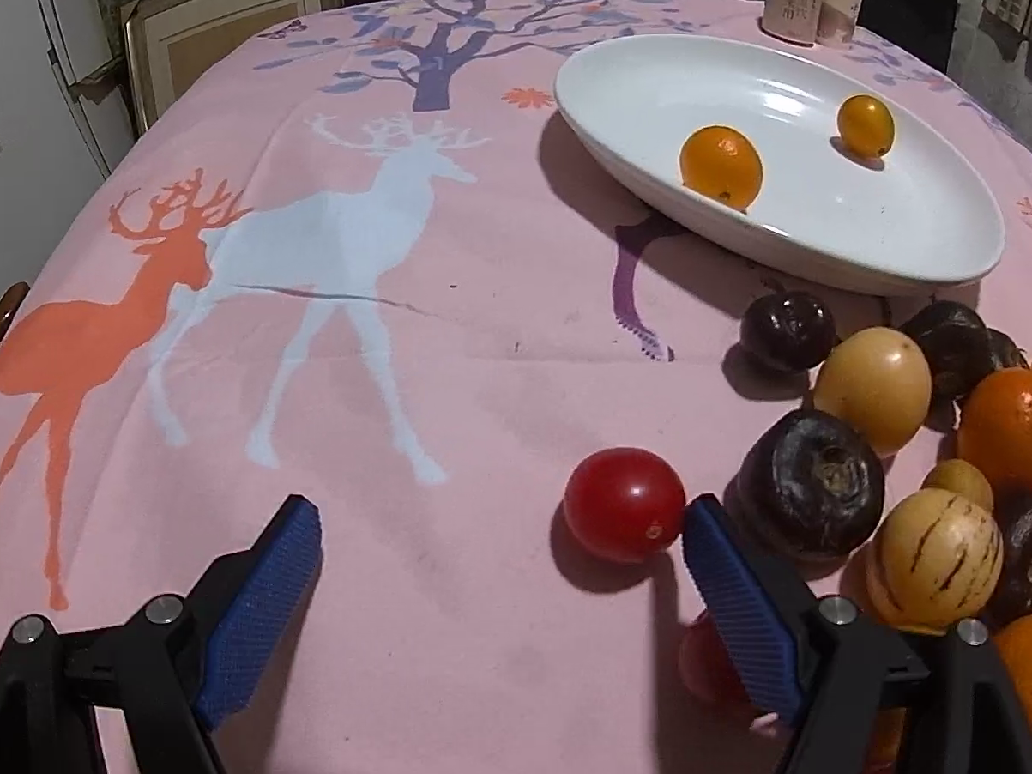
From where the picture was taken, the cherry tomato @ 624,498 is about 11.1 centimeters away.
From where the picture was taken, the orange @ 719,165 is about 18.5 centimeters away.
